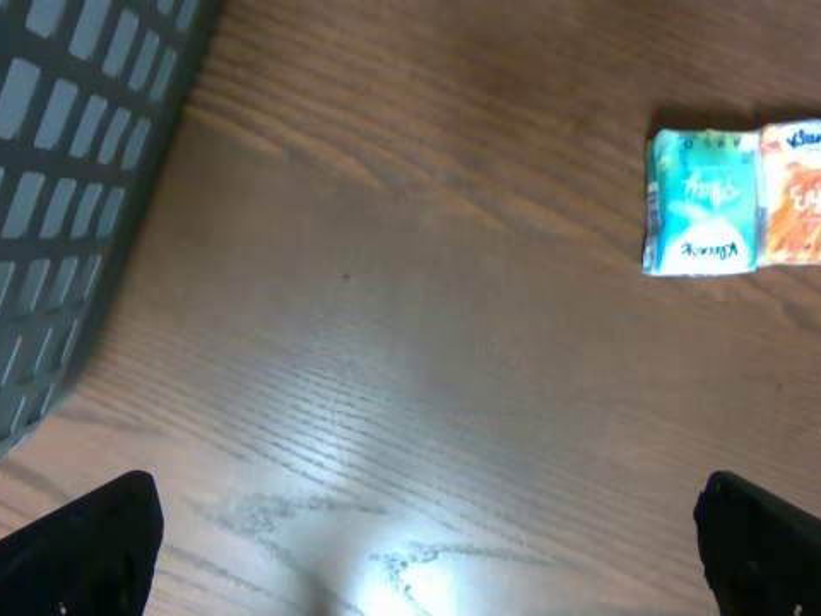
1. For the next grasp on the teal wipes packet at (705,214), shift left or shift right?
right
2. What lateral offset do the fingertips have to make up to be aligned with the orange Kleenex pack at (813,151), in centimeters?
right by 19.9 centimeters
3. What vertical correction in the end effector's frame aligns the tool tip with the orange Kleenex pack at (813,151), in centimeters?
up by 2.1 centimeters
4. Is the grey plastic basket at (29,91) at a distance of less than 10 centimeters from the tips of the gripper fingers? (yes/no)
no
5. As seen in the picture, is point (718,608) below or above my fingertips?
below
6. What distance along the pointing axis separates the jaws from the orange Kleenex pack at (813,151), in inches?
8.5 inches
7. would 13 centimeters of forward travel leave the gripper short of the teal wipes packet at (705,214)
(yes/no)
yes
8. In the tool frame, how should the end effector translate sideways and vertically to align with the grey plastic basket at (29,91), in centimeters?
left by 13.2 centimeters, then up by 5.7 centimeters
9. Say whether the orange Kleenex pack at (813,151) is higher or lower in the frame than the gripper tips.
higher
